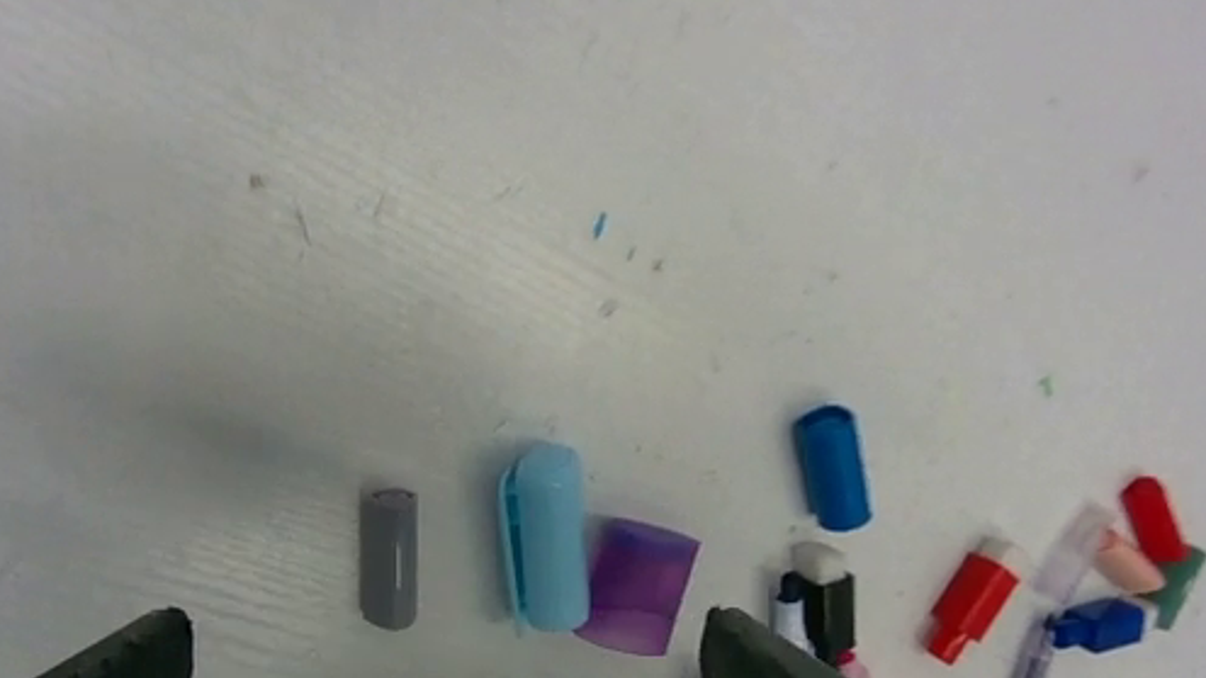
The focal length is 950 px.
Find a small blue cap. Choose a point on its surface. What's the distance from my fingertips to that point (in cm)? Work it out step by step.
Where the fingertips would meet: pixel (458, 628), depth ≈ 14.8 cm
Small blue cap: pixel (827, 445), depth ≈ 24.6 cm
Ahead = object depth - fingertip depth = 24.6 - 14.8 = 9.8 cm
Right of the fingertips ≈ 9.1 cm
Down from the fingertips ≈ -3.1 cm
Total distance = √(ahead² + right² + down²) = √(9.8² + 9.1² + (-3.1)²) = 13.7 cm
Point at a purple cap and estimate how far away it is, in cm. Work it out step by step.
Location: (645, 562)
Edge pixels: (620, 649), (655, 525)
Span in the image = √((655 - 620)² + (649 - 525)²) = 129 px
True span ≈ 3.2 cm
Depth = focal length · true span / span in the image = 950 · 3.2 / 129 = 23.6 cm
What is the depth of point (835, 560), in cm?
25.8
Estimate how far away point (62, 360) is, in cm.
18.6
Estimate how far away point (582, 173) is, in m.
0.215
